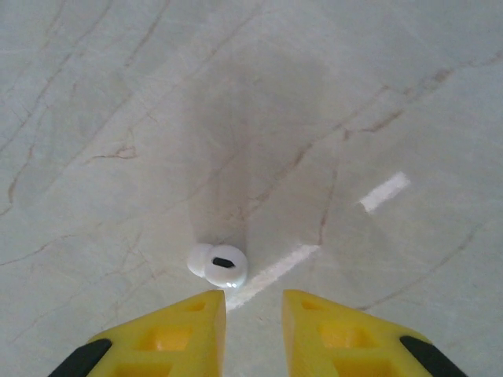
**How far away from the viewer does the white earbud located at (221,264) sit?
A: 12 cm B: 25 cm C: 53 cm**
A

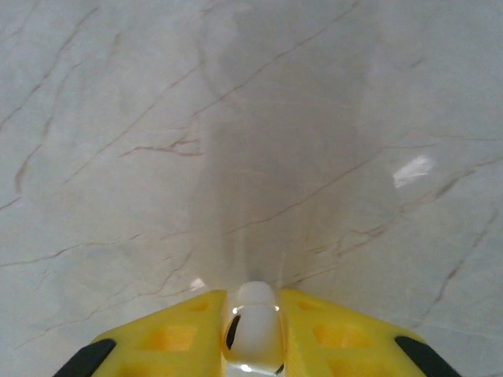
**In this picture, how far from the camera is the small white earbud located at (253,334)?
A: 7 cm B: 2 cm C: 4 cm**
A

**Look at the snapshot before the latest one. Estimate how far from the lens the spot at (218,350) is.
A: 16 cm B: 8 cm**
B

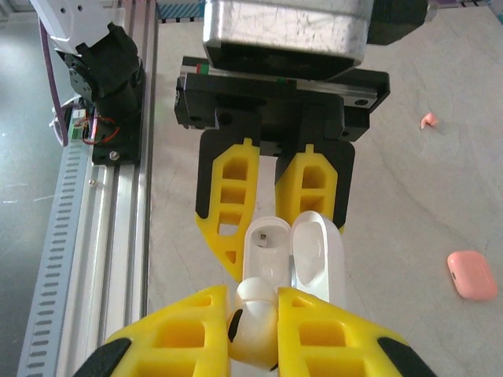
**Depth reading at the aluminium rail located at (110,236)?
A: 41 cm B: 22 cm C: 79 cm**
A

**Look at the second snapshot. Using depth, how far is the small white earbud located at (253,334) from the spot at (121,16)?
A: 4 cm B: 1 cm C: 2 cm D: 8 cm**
D

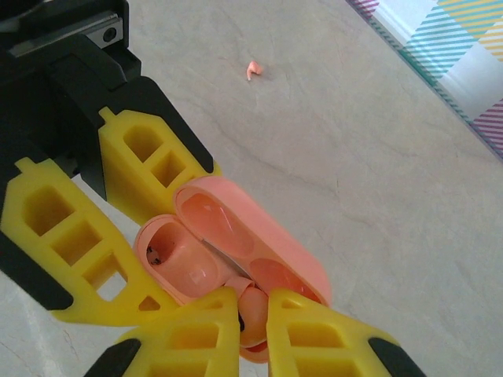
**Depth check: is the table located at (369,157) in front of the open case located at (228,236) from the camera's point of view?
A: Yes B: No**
B

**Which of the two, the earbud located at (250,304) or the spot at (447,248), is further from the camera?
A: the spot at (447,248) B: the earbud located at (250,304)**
A

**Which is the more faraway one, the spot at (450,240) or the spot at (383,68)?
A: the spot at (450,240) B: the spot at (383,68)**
B

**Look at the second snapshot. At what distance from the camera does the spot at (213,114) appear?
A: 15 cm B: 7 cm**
B

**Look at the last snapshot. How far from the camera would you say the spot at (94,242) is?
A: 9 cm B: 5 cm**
A

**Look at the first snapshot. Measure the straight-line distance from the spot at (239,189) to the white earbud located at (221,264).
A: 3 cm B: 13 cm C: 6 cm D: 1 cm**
A

